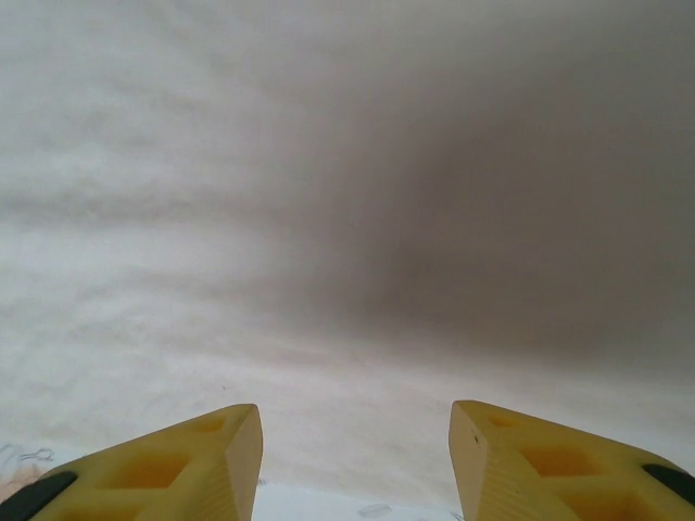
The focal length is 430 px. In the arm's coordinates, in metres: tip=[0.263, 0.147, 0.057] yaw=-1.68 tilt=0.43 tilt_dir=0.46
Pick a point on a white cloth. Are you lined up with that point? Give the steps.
White cloth: at (351, 217)
Spot straight below the gripper: (386, 362)
Error right in the picture ≈ -0.010 m
Error up in the picture ≈ 0.046 m
Picture right, in the arm's axes = (cos(yaw), sin(yaw)) = (cos(-1.68), sin(-1.68)) = (-0.109, -0.994)
Picture up, in the arm's axes = (-sin(yaw), cos(yaw)) = (0.994, -0.109)
Move = error right · picture right + error up · picture up = -0.010 · (-0.109, -0.994) + 0.046 · (0.994, -0.109) = (0.047, 0.005) m
New position = tip + move = (0.263, 0.147) + (0.047, 0.005) = (0.310, 0.152) m
Length of the move = √(0.047² + 0.005²) = 0.047 m
Lined up (within 0.02 m)? 0.047 ≥ 0.02, so no
